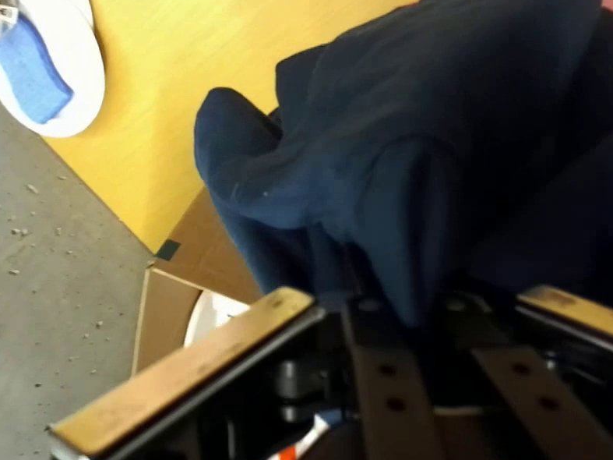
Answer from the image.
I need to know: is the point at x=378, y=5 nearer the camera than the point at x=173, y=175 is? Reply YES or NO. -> YES.
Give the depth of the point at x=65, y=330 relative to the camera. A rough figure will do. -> Estimated at 658 millimetres.
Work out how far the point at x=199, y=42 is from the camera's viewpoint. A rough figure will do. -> Roughly 623 millimetres from the viewpoint.
